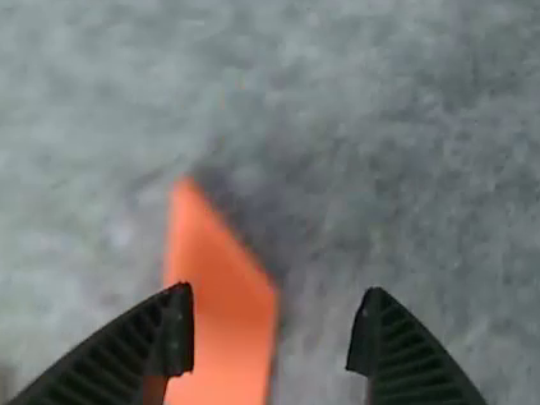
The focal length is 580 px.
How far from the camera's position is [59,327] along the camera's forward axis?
0.463 feet

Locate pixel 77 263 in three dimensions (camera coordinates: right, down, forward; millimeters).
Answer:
(-47, 15, 139)

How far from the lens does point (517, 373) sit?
15.4cm

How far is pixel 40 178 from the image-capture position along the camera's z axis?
13.5cm

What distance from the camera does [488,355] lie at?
0.152 meters

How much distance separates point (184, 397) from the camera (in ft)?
0.459

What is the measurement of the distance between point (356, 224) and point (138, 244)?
5.4 centimetres

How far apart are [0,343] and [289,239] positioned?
0.077 meters

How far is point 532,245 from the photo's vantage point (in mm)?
148

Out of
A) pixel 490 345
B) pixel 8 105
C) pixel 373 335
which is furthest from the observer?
pixel 490 345

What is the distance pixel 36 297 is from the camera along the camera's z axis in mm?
139

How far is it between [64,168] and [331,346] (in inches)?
3.13

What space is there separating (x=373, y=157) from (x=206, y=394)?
70 millimetres

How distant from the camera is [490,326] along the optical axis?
0.495 feet

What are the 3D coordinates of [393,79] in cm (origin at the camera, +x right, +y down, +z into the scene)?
(2.9, -2.9, 13.8)

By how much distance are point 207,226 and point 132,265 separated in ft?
0.073

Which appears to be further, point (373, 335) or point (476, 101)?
point (476, 101)

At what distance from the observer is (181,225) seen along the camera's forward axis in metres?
0.136

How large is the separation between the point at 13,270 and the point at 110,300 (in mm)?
25

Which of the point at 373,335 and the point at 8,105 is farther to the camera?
the point at 8,105

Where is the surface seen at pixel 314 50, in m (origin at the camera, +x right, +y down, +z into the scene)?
(0.010, -0.035, 0.136)

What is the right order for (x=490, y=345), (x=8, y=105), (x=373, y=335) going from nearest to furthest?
1. (x=373, y=335)
2. (x=8, y=105)
3. (x=490, y=345)

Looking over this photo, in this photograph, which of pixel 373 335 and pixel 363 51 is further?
pixel 363 51
